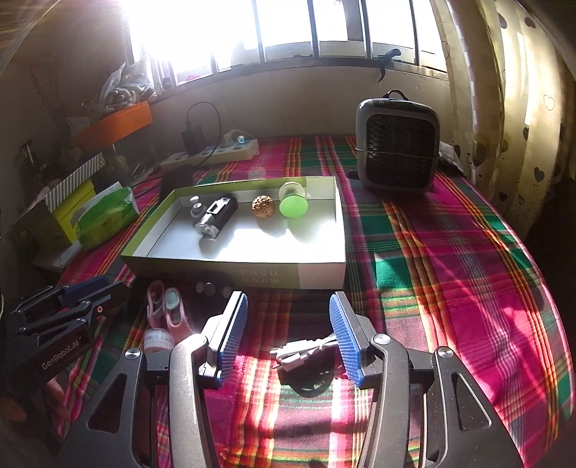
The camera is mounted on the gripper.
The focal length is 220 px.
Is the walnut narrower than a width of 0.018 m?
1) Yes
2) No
2
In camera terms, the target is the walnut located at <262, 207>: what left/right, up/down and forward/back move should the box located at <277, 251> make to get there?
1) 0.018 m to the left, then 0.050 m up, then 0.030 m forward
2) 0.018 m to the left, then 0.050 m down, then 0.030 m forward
1
